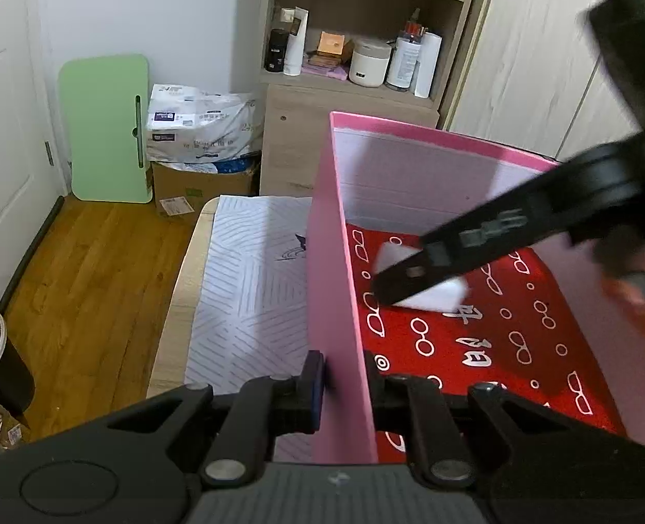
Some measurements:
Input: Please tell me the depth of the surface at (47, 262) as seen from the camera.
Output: 1.136 m
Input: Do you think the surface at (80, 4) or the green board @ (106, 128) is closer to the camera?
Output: the surface at (80, 4)
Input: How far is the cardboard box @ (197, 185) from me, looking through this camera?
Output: 1.226 m
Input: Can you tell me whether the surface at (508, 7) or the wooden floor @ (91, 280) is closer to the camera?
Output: the surface at (508, 7)
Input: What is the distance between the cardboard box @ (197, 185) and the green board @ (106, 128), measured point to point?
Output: 0.454 m
